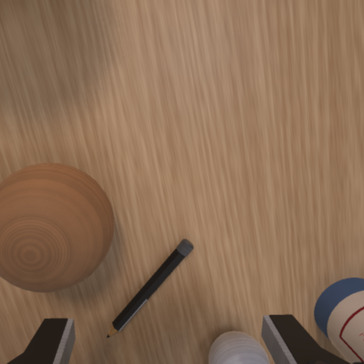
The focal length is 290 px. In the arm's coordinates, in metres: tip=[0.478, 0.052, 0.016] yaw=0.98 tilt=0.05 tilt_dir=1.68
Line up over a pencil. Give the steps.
Pencil: pixel (151, 286)
Going straight down, the gripper lands at: (153, 240)
Error right in the image ≈ -0.003 m
Error up in the image ≈ -0.028 m
Image right, in the arm's axes = (cos(yaw), sin(yaw)) = (cos(0.98), sin(0.98)) = (0.557, 0.830)
Image up, in the arm's axes = (-sin(yaw), cos(yaw)) = (-0.830, 0.557)
Move = error right * image right + error up * image up = -0.003 * (0.557, 0.830) + (-0.028) * (-0.830, 0.557) = (0.022, -0.018) m
Goal = tip + move = (0.478, 0.052) + (0.022, -0.018) = (0.500, 0.034) m
Distance to move = sqrt(0.022^2 + (-0.018)^2) = 0.028 m
Lined up before moving (within 0.02 m)? 0.028 >= 0.02, so no
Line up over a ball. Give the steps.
Ball: pixel (46, 227)
Going straight down, the gripper lands at: (153, 240)
Error right in the image ≈ -0.049 m
Error up in the image ≈ 0.038 m
Image right, in the arm's axes = (cos(yaw), sin(yaw)) = (cos(0.98), sin(0.98)) = (0.557, 0.830)
Image up, in the arm's axes = (-sin(yaw), cos(yaw)) = (-0.830, 0.557)
Move = error right * image right + error up * image up = -0.049 * (0.557, 0.830) + 0.038 * (-0.830, 0.557) = (-0.059, -0.020) m
Goal = tip + move = (0.478, 0.052) + (-0.059, -0.020) = (0.419, 0.032) m
Distance to move = sqrt((-0.059)^2 + (-0.020)^2) = 0.062 m
Lined up before moving (within 0.02 m)? 0.062 >= 0.02, so no
